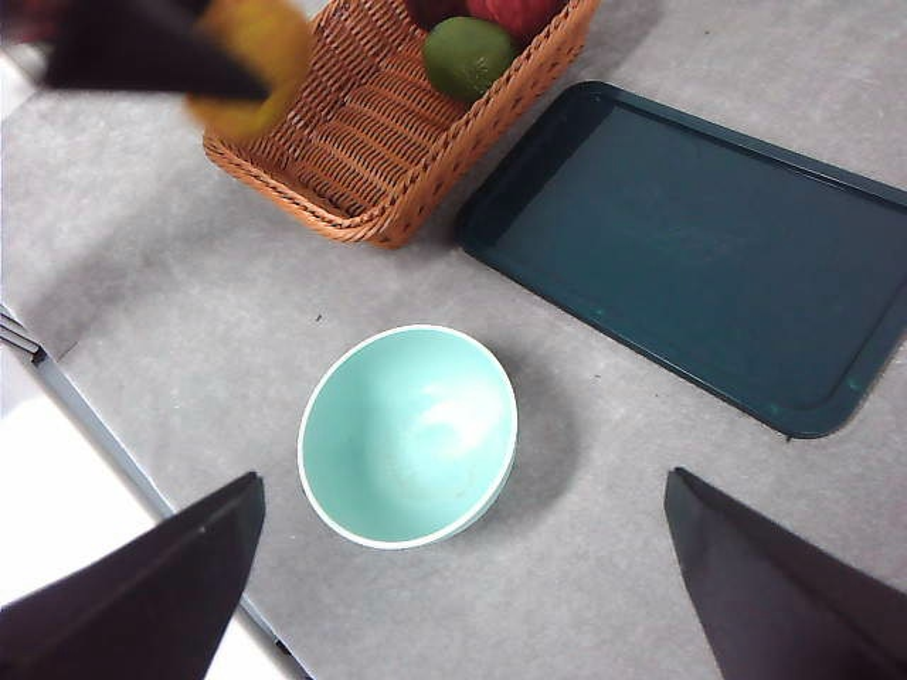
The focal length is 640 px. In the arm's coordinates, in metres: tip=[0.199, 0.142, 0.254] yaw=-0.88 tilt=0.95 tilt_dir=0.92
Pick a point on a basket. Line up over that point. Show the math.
Basket: at (381, 128)
Going straight down, the gripper lands at: (601, 636)
Gap right in the picture: about -0.131 m
Gap up in the picture: about 0.363 m
Picture right, in the arm's axes = (cos(yaw), sin(yaw)) = (cos(-0.88), sin(-0.88)) = (0.637, -0.771)
Picture up, in the arm's axes = (-sin(yaw), cos(yaw)) = (0.771, 0.637)
Move = gap right * picture right + gap up * picture up = -0.131 * (0.637, -0.771) + 0.363 * (0.771, 0.637) = (0.196, 0.332) m
Target = tip + move = (0.199, 0.142) + (0.196, 0.332) = (0.395, 0.474) m
Distance to move = sqrt(0.196^2 + 0.332^2) = 0.386 m
Lined up before the move (within 0.02 m)? 0.386 >= 0.02, so no
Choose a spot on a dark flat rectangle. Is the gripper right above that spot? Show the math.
Dark flat rectangle: at (695, 241)
Going straight down, the gripper lands at: (601, 636)
Gap right in the picture: about 0.080 m
Gap up in the picture: about 0.218 m
Picture right, in the arm's axes = (cos(yaw), sin(yaw)) = (cos(-0.88), sin(-0.88)) = (0.637, -0.771)
Picture up, in the arm's axes = (-sin(yaw), cos(yaw)) = (0.771, 0.637)
Move = gap right * picture right + gap up * picture up = 0.080 * (0.637, -0.771) + 0.218 * (0.771, 0.637) = (0.219, 0.077) m
Target = tip + move = (0.199, 0.142) + (0.219, 0.077) = (0.418, 0.219) m
Distance to move = sqrt(0.219^2 + 0.077^2) = 0.232 m
Lined up (within 0.02 m)? 0.232 >= 0.02, so no
